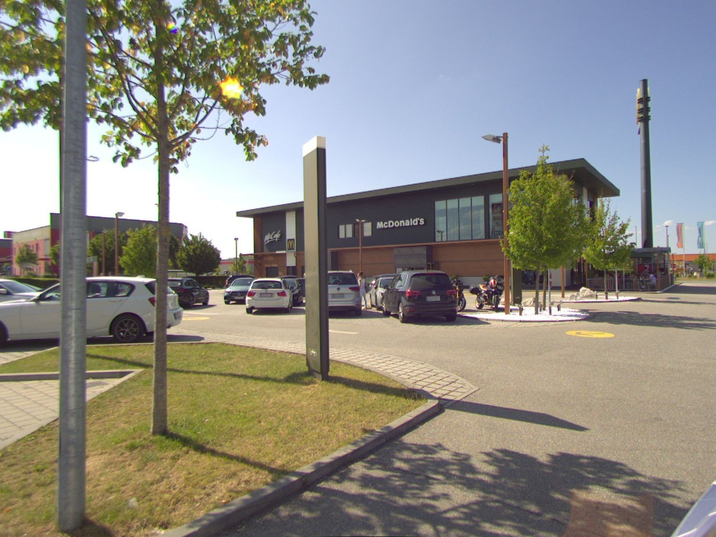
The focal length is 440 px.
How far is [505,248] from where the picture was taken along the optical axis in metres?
14.4

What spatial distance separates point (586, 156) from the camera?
31.1 meters

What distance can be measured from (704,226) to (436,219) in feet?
208

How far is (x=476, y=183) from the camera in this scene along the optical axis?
3744 centimetres

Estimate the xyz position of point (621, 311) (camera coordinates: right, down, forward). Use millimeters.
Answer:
(9172, 1455, 15225)

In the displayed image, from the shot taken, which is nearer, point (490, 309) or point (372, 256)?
point (490, 309)

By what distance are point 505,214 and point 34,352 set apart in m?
13.0

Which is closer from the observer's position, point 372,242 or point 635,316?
point 635,316

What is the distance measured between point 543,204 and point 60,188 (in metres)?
12.7

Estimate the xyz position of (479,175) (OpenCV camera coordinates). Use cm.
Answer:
(999, -733, 3607)

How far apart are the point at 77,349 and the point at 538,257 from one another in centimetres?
1221

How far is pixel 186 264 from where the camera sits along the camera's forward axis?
180ft

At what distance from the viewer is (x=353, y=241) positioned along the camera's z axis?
1846 inches

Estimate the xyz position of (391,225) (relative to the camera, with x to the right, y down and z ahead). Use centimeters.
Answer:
(336, -405, 4346)

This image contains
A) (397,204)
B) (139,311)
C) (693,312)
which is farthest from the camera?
(397,204)

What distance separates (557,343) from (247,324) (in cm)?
872

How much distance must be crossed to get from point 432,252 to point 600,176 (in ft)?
49.3

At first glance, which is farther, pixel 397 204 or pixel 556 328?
pixel 397 204

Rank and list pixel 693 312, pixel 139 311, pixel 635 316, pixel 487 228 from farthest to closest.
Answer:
pixel 487 228 → pixel 693 312 → pixel 635 316 → pixel 139 311

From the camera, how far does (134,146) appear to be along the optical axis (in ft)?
15.1

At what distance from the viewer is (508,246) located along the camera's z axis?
14.5 meters

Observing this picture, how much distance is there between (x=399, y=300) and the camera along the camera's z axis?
1388 cm

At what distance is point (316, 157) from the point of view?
5693 millimetres
